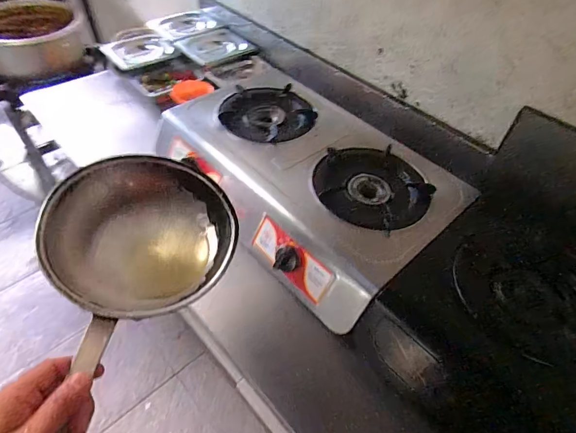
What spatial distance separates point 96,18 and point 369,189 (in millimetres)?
1672

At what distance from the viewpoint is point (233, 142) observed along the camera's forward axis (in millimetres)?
737

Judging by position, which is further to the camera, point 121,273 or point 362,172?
point 362,172

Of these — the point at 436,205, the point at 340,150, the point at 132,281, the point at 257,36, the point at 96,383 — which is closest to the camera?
the point at 132,281

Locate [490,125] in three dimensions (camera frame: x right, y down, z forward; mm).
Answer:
(387, -174, 698)

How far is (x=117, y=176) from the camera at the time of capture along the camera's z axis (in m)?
0.459

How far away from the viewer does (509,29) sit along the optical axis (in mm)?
620

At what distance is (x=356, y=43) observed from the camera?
2.777 ft

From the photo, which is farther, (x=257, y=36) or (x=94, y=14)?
(x=94, y=14)

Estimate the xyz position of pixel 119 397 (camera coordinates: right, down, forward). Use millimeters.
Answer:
(-597, 640, 1295)

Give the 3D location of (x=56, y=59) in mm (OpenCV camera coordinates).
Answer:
(-1075, -729, 1693)

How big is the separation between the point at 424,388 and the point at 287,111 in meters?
0.595

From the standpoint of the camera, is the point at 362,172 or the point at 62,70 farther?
the point at 62,70

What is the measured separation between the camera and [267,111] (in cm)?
81.2

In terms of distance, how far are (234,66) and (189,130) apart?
0.340 meters

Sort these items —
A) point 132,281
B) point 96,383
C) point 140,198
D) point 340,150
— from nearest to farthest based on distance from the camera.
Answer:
point 132,281, point 140,198, point 340,150, point 96,383

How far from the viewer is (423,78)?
756mm

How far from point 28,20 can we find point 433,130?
182.1 cm

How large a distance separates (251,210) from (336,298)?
22.1cm

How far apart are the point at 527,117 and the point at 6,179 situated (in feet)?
6.447

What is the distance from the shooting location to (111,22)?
5.456ft

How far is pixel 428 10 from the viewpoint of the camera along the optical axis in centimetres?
70.6

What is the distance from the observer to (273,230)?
63.7 cm
